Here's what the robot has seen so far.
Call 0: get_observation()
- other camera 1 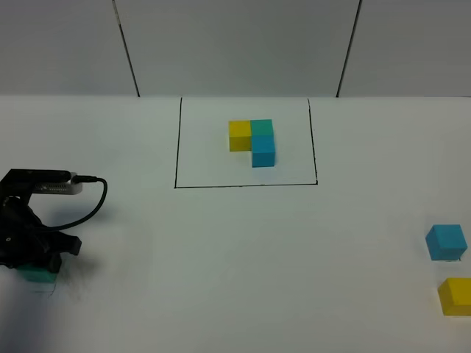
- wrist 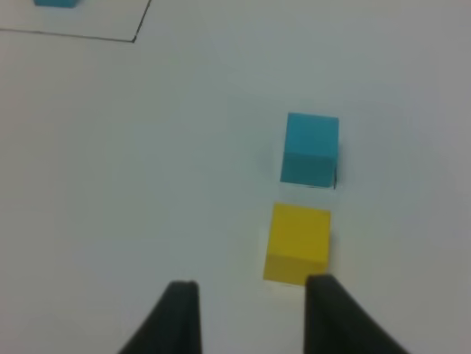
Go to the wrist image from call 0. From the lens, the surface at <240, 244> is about 40.5 cm away.
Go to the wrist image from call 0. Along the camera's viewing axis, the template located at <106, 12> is 58.2 cm out.
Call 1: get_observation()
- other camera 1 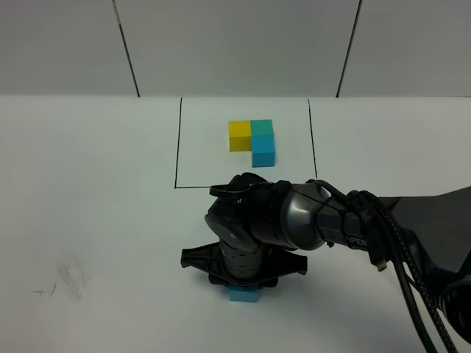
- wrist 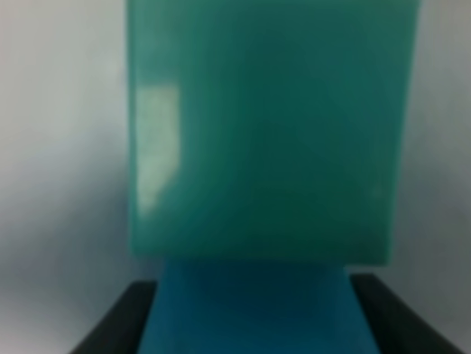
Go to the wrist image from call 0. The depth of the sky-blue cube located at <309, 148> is 41.2 cm.
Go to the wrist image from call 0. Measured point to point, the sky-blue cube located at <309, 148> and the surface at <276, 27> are 20.7 cm apart.
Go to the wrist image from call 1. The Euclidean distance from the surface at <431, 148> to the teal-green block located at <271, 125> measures 4.6 cm.
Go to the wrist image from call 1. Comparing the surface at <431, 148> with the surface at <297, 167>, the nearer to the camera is the surface at <297, 167>.
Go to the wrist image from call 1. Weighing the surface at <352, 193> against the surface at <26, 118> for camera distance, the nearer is the surface at <352, 193>.
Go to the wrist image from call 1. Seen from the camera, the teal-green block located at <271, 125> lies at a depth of 9.0 cm.
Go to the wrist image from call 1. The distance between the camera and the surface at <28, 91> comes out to 12.0 cm.
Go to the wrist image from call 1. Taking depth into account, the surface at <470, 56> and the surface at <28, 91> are 9.4 cm apart.
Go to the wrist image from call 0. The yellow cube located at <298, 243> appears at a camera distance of 36.5 cm.
